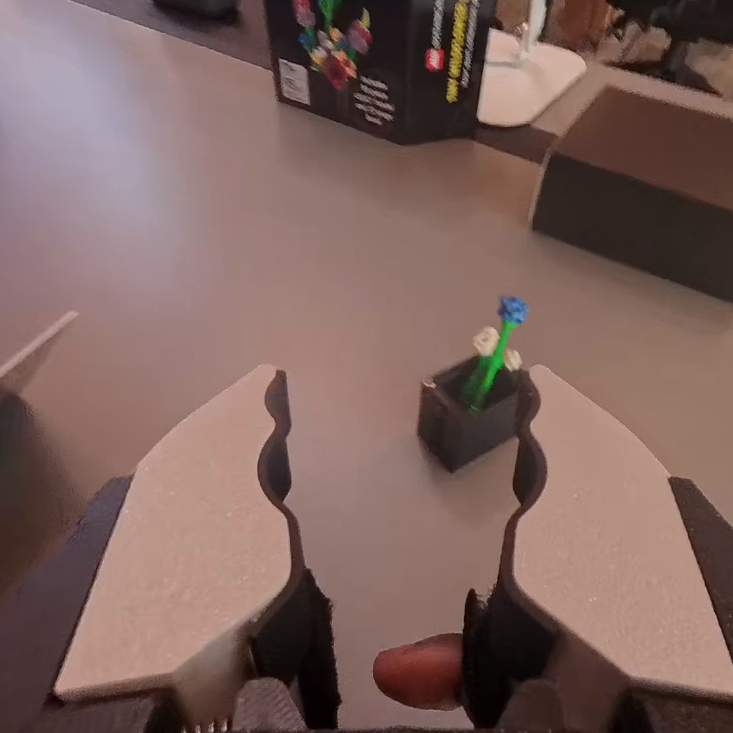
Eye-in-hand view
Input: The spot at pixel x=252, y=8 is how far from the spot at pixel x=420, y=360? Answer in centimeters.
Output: 46.8 centimeters
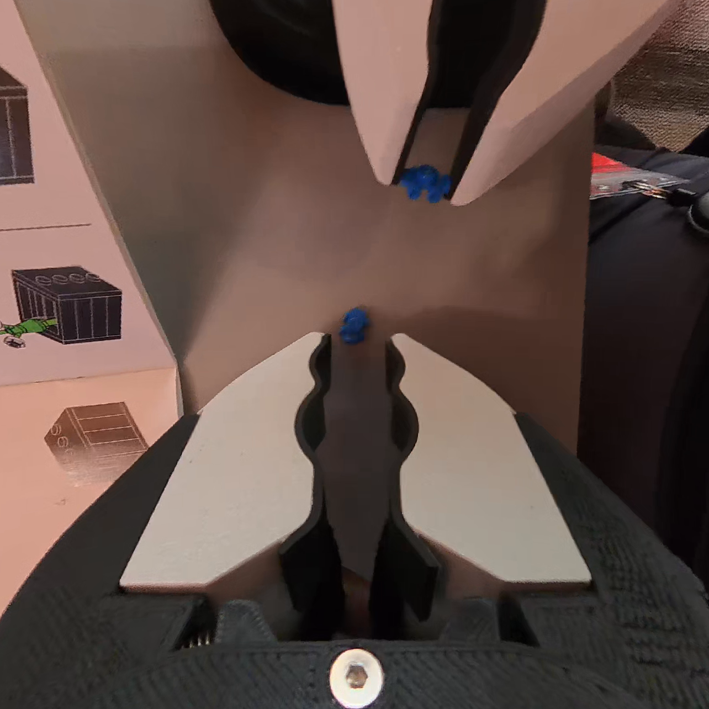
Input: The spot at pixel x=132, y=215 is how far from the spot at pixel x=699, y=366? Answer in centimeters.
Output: 20.4 centimeters
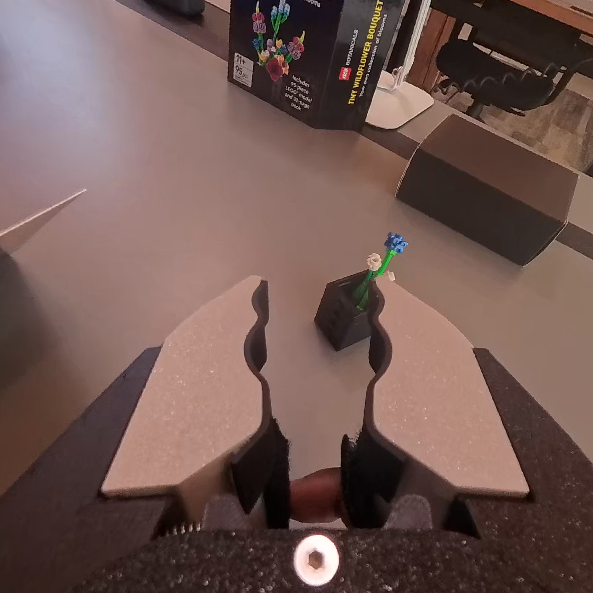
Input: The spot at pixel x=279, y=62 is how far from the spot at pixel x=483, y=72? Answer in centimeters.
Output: 151.2 centimeters
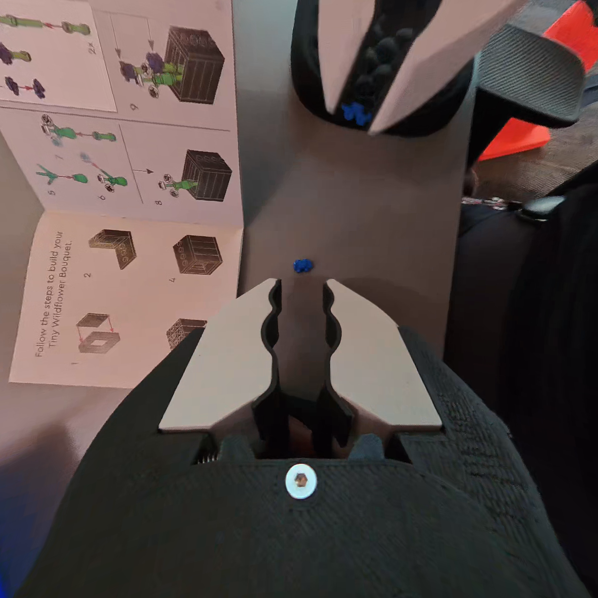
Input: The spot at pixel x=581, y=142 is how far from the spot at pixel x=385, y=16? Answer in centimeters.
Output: 144.5 centimeters
